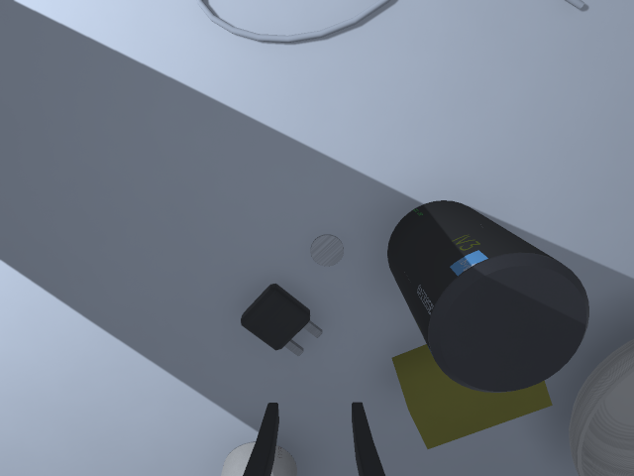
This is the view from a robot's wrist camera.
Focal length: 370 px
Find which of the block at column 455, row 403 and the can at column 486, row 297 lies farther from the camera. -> the block
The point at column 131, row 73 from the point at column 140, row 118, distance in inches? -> approximately 1.1 inches
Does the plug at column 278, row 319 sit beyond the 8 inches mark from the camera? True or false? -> true
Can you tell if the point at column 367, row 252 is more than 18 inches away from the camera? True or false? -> false
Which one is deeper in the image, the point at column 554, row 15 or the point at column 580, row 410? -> the point at column 580, row 410
